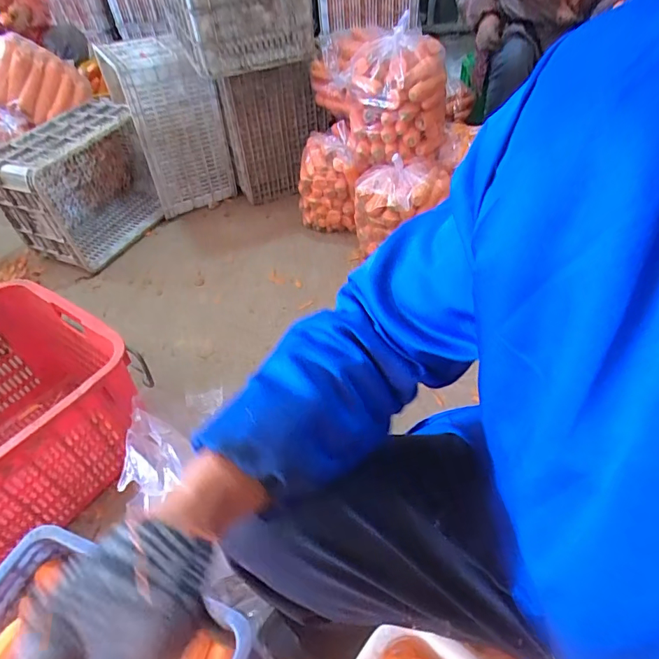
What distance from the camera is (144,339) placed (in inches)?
51.23

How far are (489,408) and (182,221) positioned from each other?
5.660 feet

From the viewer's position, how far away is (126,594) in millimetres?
244

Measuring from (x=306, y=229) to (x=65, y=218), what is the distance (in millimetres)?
969

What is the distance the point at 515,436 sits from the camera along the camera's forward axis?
275 millimetres

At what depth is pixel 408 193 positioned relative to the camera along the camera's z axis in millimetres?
1202

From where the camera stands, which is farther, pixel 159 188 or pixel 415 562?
pixel 159 188

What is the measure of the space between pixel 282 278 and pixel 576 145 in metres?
1.28

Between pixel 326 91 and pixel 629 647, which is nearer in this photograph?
pixel 629 647

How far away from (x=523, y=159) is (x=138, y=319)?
1311 millimetres

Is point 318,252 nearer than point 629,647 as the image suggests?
No

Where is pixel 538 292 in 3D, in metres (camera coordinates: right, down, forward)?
(0.108, -0.019, 0.234)

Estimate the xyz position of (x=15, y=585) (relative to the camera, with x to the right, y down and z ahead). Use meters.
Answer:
(-0.430, 0.351, 0.621)

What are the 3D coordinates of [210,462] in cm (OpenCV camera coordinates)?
(-8.1, 9.1, 30.9)

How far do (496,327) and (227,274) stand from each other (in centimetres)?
130.0

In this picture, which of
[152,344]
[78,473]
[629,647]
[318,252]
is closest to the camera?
[629,647]

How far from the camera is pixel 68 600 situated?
24.1cm

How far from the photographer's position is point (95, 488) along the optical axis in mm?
943

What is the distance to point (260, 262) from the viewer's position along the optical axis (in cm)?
151.3

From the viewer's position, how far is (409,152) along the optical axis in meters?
1.28

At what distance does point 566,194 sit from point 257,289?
1.25m

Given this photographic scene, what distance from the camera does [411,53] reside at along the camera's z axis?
1.13 meters

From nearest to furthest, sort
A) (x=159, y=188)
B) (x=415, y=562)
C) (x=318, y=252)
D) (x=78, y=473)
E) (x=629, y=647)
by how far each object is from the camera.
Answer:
(x=629, y=647), (x=415, y=562), (x=78, y=473), (x=318, y=252), (x=159, y=188)
